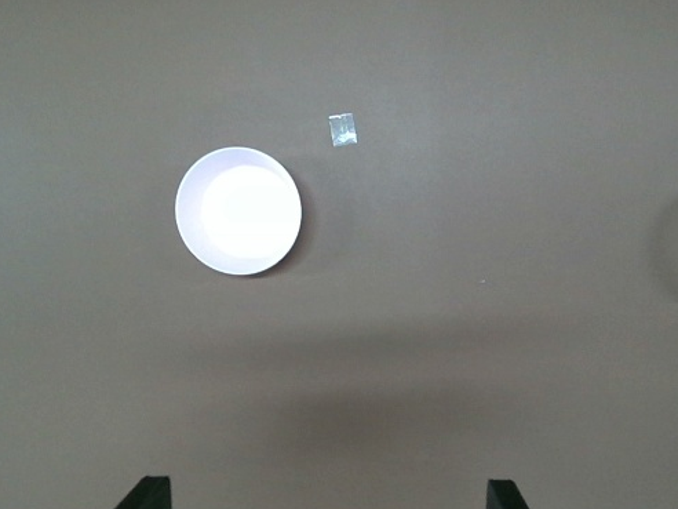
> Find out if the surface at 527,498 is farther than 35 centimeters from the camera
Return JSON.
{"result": true}
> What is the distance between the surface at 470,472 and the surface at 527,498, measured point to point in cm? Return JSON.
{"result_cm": 6.8}
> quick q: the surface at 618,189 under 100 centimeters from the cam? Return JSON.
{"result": true}
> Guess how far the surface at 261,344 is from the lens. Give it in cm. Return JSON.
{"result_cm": 56.0}
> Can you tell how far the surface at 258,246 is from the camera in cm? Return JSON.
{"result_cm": 54.8}
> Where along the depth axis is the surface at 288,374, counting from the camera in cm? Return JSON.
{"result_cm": 56.0}
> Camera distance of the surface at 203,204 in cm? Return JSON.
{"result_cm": 54.1}
